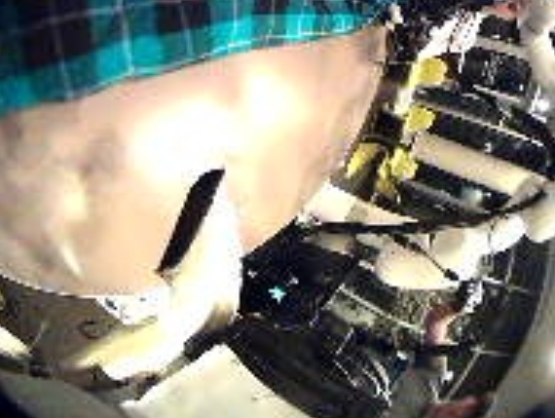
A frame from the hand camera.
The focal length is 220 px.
Question: Tell me the distance between the camera and point <395, 92>. Use m.
Answer: 3.079

Question: Point <156, 226> and point <384, 185>: which one is nearer to the camera?
Answer: point <156, 226>

Question: Give me the depth of point <167, 36>. Use m.
Answer: 0.101

Question: Estimate the distance between the camera and point <179, 138>. Use m.
Answer: 0.182

Question: Need the farther of point <378, 57> and point <138, 86> from the camera.
Answer: point <378, 57>

